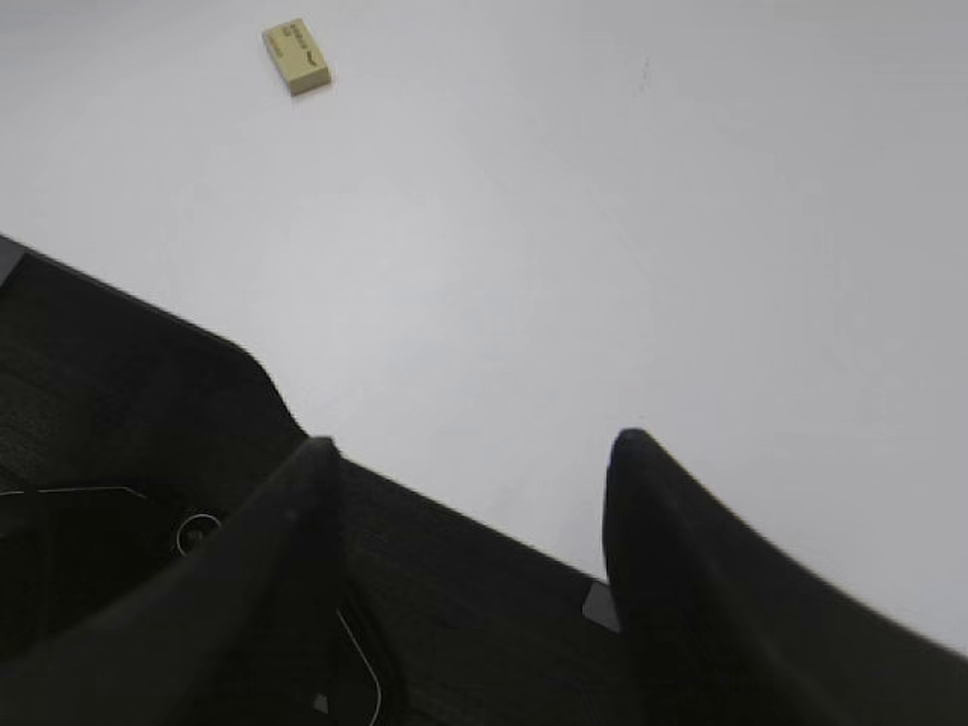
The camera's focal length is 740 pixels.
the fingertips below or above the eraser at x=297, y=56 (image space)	below
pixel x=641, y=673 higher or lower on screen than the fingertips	lower
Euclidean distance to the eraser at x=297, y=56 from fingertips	29.4 cm
